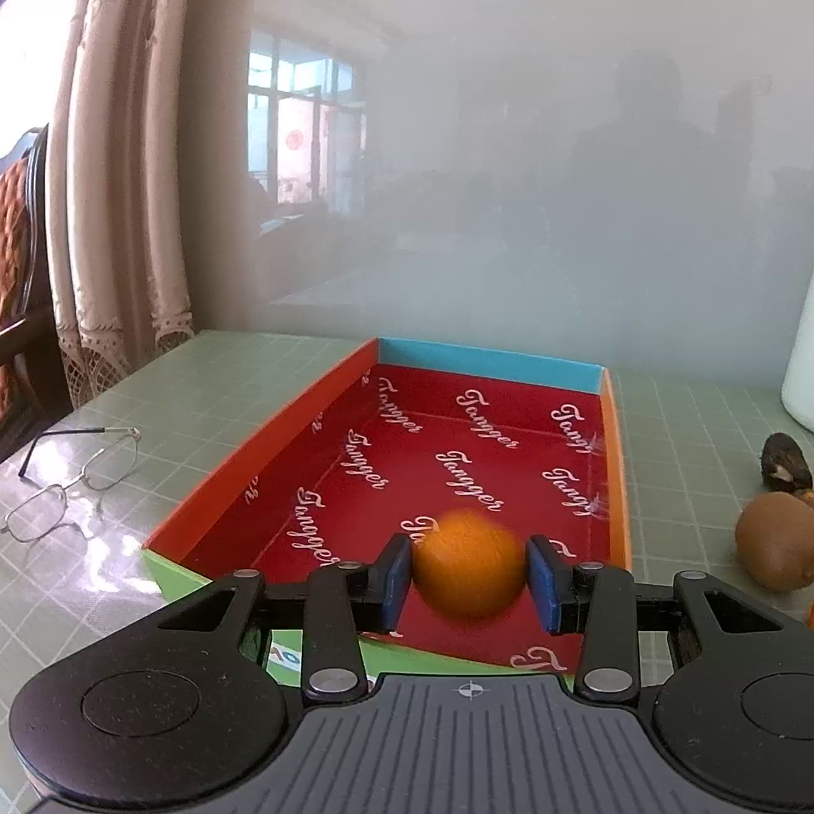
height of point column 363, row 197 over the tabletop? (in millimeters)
160 mm.
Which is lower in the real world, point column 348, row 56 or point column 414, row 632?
Point column 414, row 632.
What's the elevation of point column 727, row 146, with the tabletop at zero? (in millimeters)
263 mm.
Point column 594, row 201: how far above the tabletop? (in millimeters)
171 mm.
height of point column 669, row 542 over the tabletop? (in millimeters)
0 mm.
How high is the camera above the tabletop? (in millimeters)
175 mm.
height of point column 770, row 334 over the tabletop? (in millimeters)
63 mm.
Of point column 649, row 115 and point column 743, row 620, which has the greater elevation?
Point column 649, row 115.
